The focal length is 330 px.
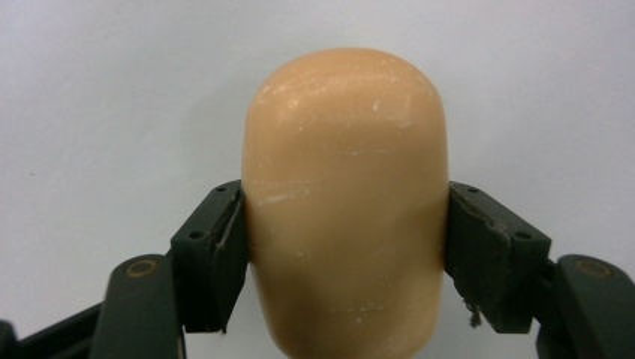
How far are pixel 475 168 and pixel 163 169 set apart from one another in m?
0.13

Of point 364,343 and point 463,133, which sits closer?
point 364,343

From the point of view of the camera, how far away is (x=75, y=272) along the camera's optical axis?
0.14 metres

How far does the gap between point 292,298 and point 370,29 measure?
103 mm

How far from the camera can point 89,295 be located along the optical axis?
13.6 cm

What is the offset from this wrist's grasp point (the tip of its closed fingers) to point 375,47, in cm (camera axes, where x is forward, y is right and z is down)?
(1.3, 1.3, -5.9)

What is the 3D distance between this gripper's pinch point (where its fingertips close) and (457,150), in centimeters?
5.2

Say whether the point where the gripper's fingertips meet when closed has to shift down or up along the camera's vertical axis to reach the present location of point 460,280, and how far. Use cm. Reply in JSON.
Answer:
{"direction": "down", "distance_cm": 1.9}

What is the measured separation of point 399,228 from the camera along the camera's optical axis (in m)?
0.08

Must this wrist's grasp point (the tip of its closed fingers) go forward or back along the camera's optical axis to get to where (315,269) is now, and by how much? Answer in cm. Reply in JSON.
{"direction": "back", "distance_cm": 3.1}

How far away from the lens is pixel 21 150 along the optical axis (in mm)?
132

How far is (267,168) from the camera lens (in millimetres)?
82

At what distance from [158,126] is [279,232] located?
0.262 ft

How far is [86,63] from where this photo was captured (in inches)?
5.10

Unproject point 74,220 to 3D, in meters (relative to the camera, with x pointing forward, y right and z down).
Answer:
(0.134, -0.101, 0.017)

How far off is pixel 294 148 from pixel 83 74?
10.8 cm

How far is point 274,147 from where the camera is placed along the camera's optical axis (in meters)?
0.08

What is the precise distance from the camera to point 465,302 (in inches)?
5.27

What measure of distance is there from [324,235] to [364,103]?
3.3cm

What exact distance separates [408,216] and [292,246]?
3.0 centimetres

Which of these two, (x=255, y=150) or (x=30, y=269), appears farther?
(x=30, y=269)

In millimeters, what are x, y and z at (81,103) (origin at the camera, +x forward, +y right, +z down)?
(131, -96, -31)

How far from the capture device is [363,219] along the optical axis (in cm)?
8.0

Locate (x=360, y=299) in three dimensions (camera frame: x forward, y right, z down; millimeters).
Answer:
(84, 11, 31)

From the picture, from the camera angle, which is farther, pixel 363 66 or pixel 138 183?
pixel 138 183
